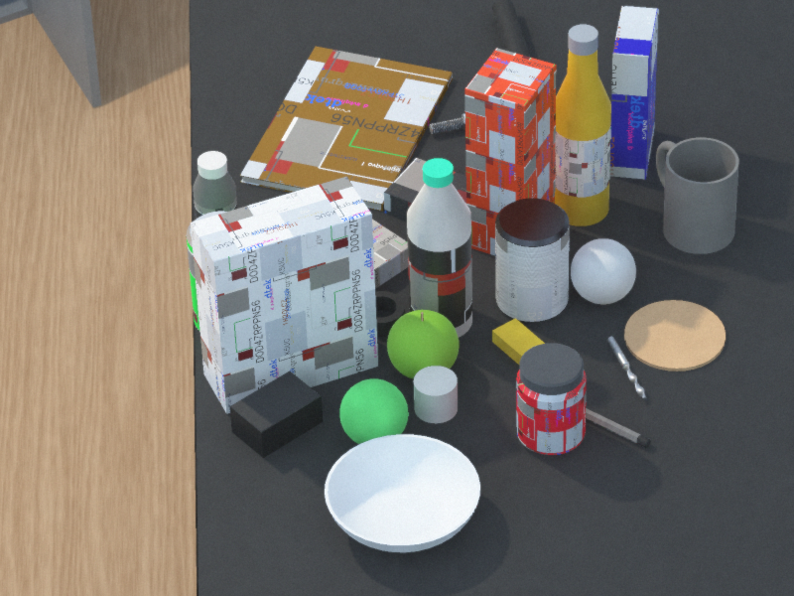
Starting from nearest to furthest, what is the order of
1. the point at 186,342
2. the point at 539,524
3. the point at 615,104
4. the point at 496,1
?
the point at 539,524, the point at 615,104, the point at 496,1, the point at 186,342

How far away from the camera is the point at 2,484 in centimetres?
429.4

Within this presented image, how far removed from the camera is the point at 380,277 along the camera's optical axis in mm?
3325

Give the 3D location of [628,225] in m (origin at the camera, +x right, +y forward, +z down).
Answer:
(0.243, 3.392, -0.076)

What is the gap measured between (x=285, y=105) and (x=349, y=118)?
0.07 m

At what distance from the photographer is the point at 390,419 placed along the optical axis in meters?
3.12

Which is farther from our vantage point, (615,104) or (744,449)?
(615,104)

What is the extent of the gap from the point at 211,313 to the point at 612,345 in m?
0.41

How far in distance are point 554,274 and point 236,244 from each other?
13.92 inches

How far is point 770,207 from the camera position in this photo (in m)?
3.41

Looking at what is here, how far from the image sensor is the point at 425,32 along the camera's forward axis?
3651mm

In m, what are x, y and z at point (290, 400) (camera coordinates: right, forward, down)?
(-0.104, 3.155, 0.100)

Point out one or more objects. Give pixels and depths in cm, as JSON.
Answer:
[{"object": "bowl", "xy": [402, 493], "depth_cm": 310.3}, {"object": "bottle", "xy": [583, 133], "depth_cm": 331.0}]

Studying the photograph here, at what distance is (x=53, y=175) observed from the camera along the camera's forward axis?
477.0 cm

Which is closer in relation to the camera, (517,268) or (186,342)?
(517,268)

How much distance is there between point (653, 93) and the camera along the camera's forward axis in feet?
11.30

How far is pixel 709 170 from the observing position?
132.75 inches

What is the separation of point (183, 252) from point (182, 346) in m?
0.20
